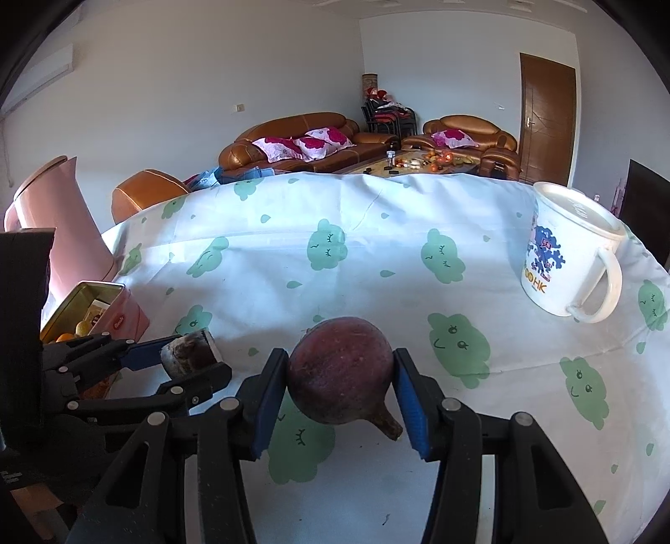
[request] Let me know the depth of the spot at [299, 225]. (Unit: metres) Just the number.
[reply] 0.29
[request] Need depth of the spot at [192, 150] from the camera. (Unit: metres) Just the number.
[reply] 1.98
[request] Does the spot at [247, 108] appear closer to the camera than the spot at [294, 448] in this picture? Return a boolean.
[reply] false
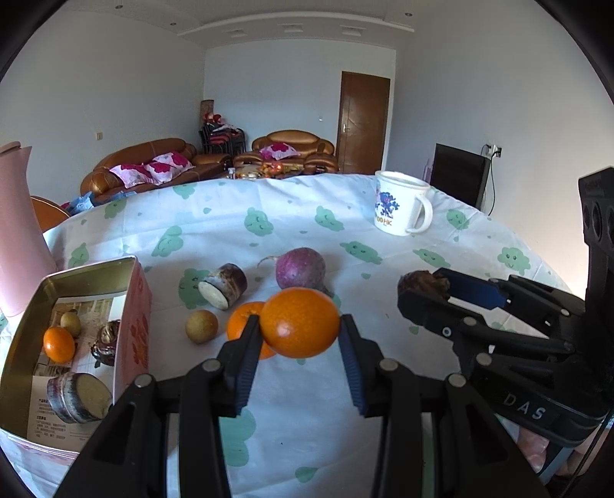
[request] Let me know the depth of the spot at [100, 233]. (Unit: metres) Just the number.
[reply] 0.28
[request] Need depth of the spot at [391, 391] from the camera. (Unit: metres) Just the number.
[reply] 0.06
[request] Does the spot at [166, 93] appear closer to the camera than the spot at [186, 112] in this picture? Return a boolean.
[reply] true
